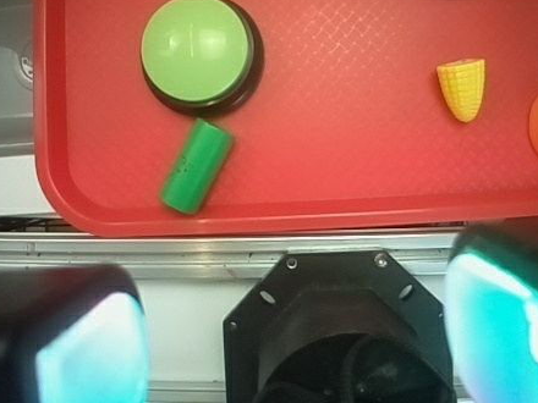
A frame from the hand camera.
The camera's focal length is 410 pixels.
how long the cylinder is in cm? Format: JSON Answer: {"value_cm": 6.2}
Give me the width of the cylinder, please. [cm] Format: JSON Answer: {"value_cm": 2.9}
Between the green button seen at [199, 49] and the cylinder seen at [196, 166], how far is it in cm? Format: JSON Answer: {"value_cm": 7.8}
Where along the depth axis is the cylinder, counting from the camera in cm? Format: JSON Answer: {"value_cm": 26.9}
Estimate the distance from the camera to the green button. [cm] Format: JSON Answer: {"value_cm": 26.5}
